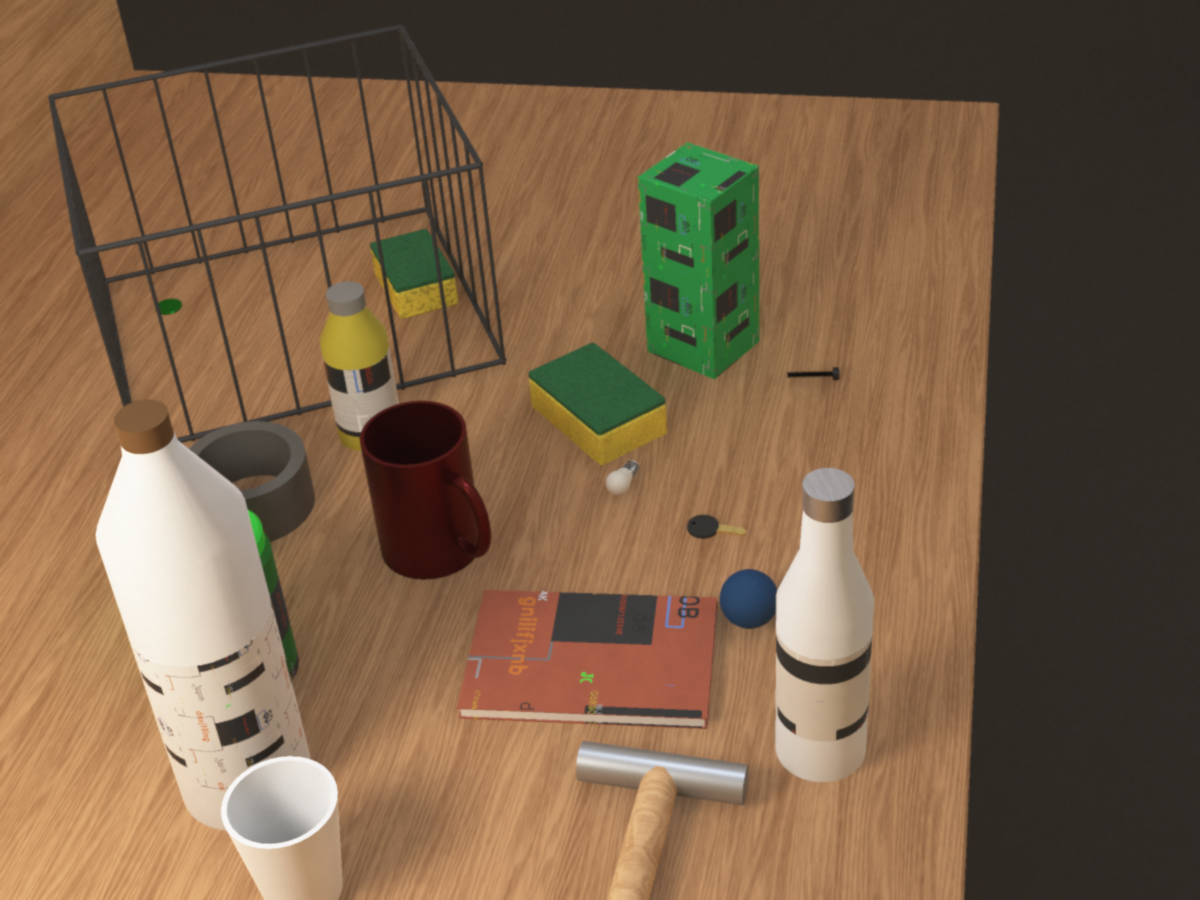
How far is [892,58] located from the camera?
3.578 m

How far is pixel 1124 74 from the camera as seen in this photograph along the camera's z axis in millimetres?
3461

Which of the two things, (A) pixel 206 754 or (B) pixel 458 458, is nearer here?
(A) pixel 206 754

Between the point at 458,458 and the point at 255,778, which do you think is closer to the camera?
the point at 255,778

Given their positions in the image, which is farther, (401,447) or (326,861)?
(401,447)

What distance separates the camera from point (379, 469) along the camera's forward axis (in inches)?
48.49

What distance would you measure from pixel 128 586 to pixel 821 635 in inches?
16.17

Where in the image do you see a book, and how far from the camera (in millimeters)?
[591, 659], 1201 millimeters

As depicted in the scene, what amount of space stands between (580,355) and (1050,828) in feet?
3.154

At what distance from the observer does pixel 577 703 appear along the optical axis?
1.170 meters

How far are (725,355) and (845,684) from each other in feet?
1.520

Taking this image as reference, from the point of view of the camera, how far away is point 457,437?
1.283m

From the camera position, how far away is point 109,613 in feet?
4.213

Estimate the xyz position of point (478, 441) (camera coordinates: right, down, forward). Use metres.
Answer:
(-0.101, -0.007, 1.418)

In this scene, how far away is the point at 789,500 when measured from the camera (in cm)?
133.6

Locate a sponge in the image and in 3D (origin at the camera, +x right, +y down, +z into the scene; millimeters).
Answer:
[598,403], at (-1, -38, 1386)

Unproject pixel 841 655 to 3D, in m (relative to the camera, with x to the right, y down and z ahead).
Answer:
(0.148, 0.126, 1.044)

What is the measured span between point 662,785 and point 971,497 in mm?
385

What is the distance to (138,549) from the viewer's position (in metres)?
0.968
